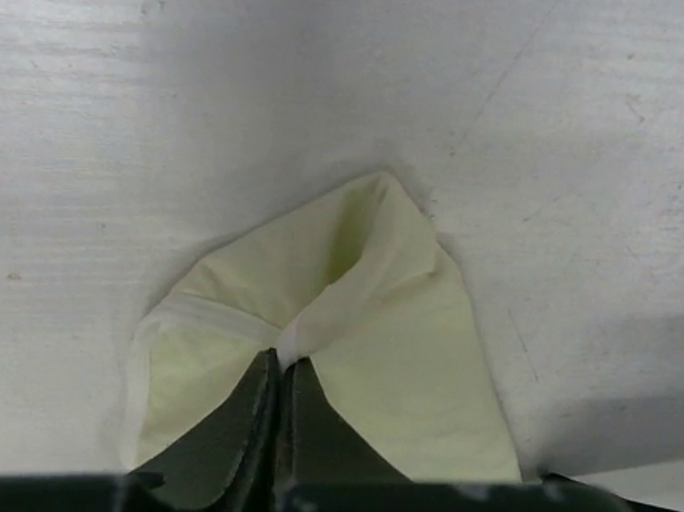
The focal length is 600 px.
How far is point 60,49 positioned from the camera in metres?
0.125

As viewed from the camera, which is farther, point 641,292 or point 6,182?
point 641,292

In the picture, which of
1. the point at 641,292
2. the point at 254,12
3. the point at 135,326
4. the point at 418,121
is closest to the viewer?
the point at 254,12

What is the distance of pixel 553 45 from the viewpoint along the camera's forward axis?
0.142m

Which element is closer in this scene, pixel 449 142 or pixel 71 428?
pixel 449 142

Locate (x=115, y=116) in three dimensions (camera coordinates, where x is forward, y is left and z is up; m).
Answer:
(0.137, 0.052, 0.032)

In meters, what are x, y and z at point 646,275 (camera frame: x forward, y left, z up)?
(0.199, -0.099, -0.007)

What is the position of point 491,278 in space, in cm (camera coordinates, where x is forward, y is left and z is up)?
(19.0, -4.6, -0.7)

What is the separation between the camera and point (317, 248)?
16.7 cm

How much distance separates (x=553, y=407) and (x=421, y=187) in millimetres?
130

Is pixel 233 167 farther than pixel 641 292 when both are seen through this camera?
No

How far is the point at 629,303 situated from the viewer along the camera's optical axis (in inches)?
8.17

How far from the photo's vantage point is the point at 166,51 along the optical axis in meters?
0.129

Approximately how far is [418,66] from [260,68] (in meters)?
0.036

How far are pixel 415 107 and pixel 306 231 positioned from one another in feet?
0.140

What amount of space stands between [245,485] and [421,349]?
5.23 inches

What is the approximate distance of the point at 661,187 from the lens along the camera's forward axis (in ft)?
0.576

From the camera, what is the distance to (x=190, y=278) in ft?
0.551

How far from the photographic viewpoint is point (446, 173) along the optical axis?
6.35 inches

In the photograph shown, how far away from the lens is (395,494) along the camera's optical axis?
3.2cm

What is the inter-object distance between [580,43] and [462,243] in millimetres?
60

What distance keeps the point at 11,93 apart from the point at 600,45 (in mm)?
133

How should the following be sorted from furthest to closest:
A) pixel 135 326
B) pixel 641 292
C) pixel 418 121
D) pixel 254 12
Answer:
pixel 641 292
pixel 135 326
pixel 418 121
pixel 254 12
